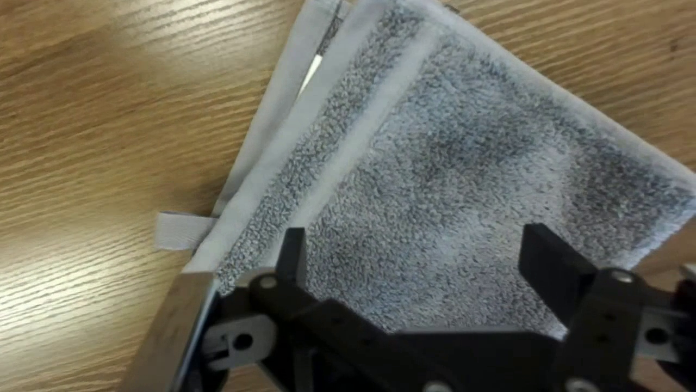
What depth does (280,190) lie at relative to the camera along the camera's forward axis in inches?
7.87

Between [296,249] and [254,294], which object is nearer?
[254,294]

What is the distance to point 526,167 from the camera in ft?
0.632

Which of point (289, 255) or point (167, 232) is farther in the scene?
point (167, 232)

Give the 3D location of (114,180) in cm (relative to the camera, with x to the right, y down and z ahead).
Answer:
(-12.6, -0.9, 21.3)

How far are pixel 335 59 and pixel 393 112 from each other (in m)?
0.036

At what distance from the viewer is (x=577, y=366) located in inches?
2.89

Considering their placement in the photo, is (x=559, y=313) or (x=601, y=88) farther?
(x=601, y=88)

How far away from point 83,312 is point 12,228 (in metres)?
0.061

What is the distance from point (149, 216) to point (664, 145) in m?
0.265

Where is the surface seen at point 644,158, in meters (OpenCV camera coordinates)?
(0.138, -0.018, 0.187)

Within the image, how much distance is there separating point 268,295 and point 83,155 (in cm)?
16.5

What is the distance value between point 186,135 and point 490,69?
0.496 feet

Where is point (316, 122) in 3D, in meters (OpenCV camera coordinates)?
(-0.016, -0.036, 0.191)

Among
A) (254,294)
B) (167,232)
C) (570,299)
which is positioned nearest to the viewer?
(254,294)

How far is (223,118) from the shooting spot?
0.201 meters

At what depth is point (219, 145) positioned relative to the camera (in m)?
0.205

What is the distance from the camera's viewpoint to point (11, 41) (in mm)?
198

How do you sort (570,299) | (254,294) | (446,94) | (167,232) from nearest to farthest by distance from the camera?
1. (254,294)
2. (570,299)
3. (446,94)
4. (167,232)

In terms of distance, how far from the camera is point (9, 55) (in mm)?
200

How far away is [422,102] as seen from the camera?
7.31 inches

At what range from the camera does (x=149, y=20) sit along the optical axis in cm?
19.0

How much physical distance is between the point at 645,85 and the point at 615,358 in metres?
0.160
